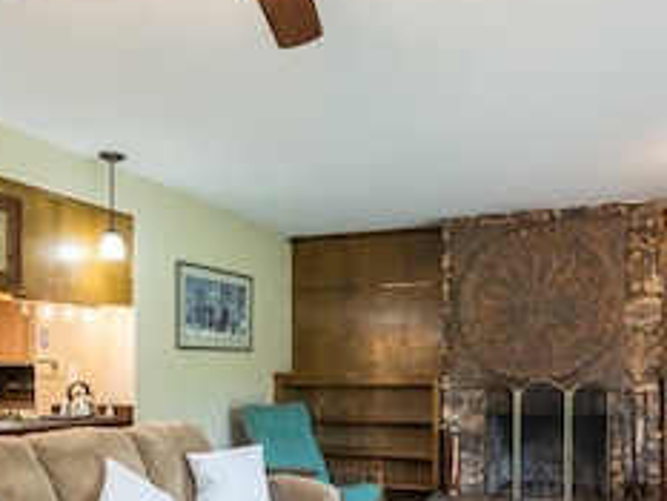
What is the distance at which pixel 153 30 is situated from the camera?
2.84 meters

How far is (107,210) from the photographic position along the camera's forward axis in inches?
180

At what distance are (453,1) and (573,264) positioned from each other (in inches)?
131

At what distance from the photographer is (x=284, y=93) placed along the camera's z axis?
345 cm

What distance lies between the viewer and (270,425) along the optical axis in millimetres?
5308

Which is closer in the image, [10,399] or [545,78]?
[545,78]

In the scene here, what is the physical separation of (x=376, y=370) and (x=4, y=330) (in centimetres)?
309

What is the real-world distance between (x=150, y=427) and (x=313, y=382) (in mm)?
2568

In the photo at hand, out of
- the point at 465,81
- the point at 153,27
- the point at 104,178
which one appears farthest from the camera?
the point at 104,178

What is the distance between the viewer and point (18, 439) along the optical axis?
2915mm

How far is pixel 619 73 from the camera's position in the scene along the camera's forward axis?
324cm

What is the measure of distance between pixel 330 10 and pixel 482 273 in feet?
11.3

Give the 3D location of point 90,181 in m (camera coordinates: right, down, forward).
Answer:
(-1.39, -0.35, 4.46)

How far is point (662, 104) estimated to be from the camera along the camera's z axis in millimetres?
3586

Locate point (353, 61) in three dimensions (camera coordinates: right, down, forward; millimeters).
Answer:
(76, -699, 3124)

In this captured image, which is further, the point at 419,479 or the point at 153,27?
the point at 419,479

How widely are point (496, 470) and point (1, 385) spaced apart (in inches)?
165

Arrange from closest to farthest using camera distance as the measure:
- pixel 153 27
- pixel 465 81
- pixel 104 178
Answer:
pixel 153 27 → pixel 465 81 → pixel 104 178

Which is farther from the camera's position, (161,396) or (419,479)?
(419,479)

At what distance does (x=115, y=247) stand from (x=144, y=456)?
4.32 feet

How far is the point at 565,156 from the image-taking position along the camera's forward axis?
4.40 m

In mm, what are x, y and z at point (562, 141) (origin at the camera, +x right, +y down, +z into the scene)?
(1198, -528, 4151)

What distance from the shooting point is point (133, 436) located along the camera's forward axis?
350 cm
